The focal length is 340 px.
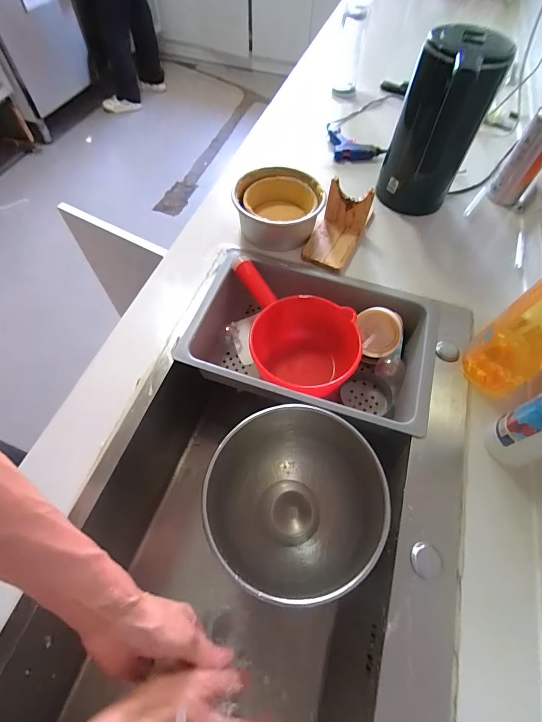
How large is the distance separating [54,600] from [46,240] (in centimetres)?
218.2

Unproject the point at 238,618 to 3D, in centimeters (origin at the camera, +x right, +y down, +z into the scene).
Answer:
(-5.1, 40.6, 54.3)

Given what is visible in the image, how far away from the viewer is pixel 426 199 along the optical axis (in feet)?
2.163

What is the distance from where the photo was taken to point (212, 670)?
1.140 feet

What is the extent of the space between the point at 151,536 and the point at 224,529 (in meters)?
0.165

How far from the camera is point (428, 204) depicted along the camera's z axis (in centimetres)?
67.2

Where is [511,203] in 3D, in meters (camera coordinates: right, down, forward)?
(0.519, -0.341, 0.744)

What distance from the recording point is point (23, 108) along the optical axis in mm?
1879

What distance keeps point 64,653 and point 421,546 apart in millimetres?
506

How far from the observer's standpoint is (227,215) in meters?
0.718

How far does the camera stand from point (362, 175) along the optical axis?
79.9 centimetres

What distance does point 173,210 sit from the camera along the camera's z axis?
1.829 meters

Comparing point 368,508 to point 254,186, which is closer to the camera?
point 368,508

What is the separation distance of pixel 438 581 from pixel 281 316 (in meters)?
0.430

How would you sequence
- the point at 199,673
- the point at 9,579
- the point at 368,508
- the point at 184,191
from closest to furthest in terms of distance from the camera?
the point at 9,579
the point at 199,673
the point at 368,508
the point at 184,191

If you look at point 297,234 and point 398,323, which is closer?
point 398,323

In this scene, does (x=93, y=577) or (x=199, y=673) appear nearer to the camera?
(x=93, y=577)

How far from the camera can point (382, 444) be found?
522 mm

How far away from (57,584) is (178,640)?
0.128 metres

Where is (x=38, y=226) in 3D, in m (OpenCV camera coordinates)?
(-1.303, -0.752, 1.927)

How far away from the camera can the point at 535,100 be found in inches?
32.80

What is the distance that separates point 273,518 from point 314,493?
0.084 meters

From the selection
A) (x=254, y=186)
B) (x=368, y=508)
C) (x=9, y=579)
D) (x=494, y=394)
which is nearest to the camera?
(x=9, y=579)
